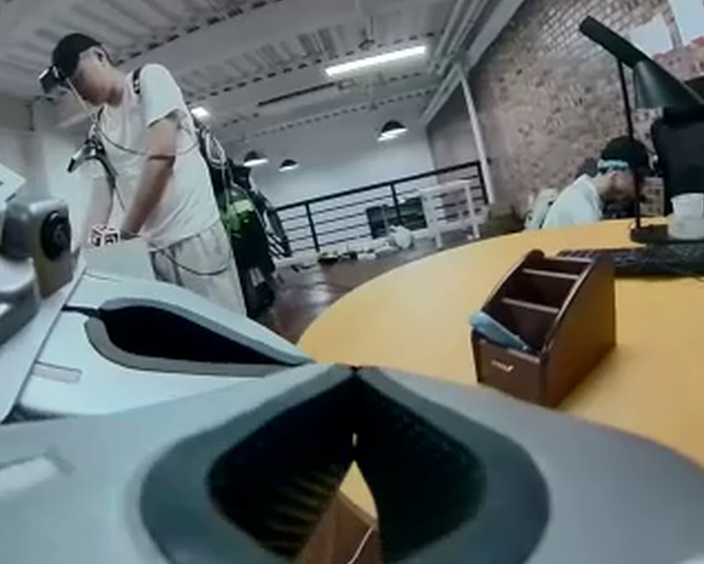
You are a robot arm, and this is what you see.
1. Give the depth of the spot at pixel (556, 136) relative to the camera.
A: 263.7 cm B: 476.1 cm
A
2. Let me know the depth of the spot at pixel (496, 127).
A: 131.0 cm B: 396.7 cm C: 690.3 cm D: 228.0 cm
B
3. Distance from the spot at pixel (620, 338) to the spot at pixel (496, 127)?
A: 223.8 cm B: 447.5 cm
B
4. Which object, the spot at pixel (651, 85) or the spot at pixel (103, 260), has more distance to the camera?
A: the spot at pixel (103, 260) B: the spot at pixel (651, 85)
A
